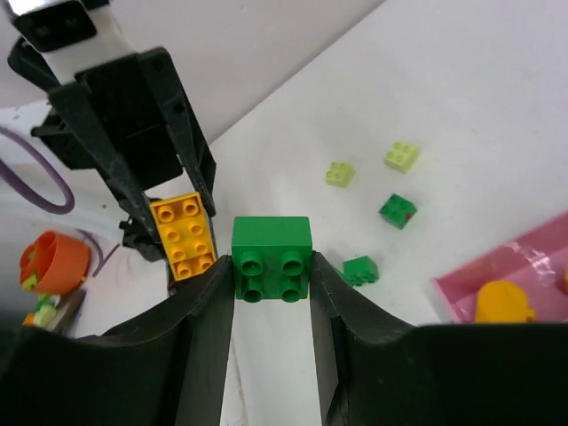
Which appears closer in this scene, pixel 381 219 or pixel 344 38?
pixel 381 219

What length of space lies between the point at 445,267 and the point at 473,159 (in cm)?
14.1

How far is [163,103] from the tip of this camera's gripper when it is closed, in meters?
0.166

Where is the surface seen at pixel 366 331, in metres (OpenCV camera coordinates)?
(0.016, 0.023, 0.069)

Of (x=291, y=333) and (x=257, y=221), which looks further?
(x=291, y=333)

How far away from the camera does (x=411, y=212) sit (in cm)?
42.6

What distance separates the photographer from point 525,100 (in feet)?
1.370

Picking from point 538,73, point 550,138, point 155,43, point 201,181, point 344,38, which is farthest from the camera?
point 344,38

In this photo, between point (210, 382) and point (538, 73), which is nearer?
point (210, 382)

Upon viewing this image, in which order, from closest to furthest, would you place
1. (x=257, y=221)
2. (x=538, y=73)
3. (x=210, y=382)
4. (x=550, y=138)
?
(x=210, y=382)
(x=257, y=221)
(x=550, y=138)
(x=538, y=73)

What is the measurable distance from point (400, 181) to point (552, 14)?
0.959 feet

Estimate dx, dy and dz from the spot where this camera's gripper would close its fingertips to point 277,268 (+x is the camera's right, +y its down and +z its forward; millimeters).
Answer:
(2, 2, -8)

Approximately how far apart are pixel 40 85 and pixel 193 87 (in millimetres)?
442

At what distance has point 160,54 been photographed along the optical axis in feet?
0.804

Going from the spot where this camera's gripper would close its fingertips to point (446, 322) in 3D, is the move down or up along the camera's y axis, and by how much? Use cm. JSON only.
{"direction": "down", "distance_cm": 9.0}

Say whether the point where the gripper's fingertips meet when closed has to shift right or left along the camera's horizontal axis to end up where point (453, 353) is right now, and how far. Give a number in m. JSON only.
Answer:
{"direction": "right", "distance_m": 0.021}

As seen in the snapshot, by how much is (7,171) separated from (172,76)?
0.340m

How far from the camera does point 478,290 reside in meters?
0.348

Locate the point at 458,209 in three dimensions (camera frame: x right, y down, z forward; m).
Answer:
(0.199, -0.006, 0.403)

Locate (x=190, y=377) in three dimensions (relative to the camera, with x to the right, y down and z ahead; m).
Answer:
(-0.021, 0.035, 0.076)

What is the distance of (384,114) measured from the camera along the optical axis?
1.775 ft

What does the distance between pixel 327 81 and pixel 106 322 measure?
2.147ft

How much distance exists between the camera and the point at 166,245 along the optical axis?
0.243 m

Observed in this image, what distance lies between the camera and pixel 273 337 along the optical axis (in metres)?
0.466

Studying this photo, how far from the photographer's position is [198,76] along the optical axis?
71.4cm

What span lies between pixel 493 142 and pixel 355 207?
0.608 feet

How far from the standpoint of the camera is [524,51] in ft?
1.484
